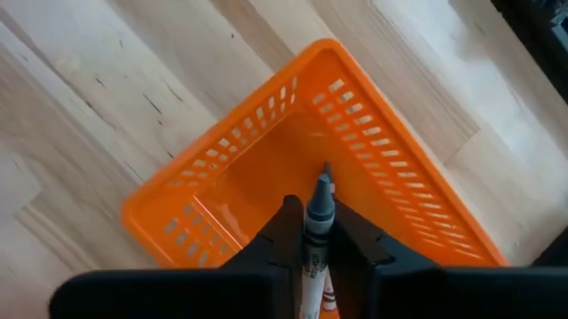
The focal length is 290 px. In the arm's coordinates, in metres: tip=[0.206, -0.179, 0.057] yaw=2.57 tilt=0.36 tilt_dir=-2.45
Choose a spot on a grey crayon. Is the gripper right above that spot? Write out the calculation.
Grey crayon: pixel (317, 213)
Spot straight below the gripper: (295, 188)
Offset right in the image ≈ -0.004 m
Offset up in the image ≈ 0.003 m
Image right, in the arm's axes = (cos(yaw), sin(yaw)) = (cos(2.57), sin(2.57)) = (-0.841, 0.541)
Image up, in the arm's axes = (-sin(yaw), cos(yaw)) = (-0.541, -0.841)
Move = offset right * image right + offset up * image up = -0.004 * (-0.841, 0.541) + 0.003 * (-0.541, -0.841) = (0.002, -0.005) m
New position = tip + move = (0.206, -0.179) + (0.002, -0.005) = (0.208, -0.184) m
Length of the move = sqrt(0.002^2 + (-0.005)^2) = 0.005 m
Lined up (within 0.02 m)? 0.005 < 0.02, so yes
